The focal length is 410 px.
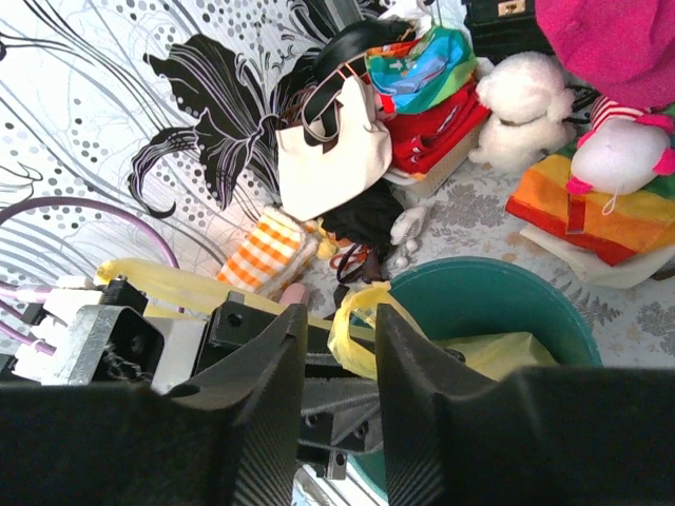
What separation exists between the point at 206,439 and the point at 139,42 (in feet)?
2.638

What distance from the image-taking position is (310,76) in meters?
0.934

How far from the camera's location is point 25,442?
0.104 ft

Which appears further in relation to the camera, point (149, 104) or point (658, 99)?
point (149, 104)

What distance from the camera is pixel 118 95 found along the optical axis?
2.251 feet

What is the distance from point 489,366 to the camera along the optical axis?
1.317 ft

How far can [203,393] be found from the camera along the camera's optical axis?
70mm

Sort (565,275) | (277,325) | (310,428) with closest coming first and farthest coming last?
(277,325) → (310,428) → (565,275)

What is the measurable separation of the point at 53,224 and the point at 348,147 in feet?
1.782

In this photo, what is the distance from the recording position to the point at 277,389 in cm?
7.7

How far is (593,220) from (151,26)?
2.549ft

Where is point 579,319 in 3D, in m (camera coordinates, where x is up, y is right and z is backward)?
(-0.053, 0.209, -0.352)

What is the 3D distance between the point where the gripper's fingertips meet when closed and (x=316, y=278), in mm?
734

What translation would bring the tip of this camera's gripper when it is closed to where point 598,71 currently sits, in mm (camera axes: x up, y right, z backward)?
(252, 323, -355)

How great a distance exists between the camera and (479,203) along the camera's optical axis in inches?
30.95

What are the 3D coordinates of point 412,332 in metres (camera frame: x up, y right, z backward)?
(-0.019, 0.019, -0.108)

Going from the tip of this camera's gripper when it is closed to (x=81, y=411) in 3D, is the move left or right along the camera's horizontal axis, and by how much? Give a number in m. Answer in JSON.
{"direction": "left", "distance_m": 0.021}

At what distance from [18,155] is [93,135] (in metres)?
0.111

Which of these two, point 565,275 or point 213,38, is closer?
point 565,275

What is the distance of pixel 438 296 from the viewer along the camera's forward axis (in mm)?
467

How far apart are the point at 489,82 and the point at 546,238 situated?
0.899 ft

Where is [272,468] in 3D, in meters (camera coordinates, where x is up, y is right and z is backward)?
(-0.037, -0.012, -0.071)

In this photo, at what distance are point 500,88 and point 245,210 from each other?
582mm

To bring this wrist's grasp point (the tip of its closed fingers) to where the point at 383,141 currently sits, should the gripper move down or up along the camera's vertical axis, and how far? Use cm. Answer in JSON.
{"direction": "up", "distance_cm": 23.4}

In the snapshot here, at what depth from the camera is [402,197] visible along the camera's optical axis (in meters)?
0.856

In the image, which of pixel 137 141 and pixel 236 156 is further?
pixel 236 156

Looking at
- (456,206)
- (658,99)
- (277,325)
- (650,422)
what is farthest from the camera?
(456,206)
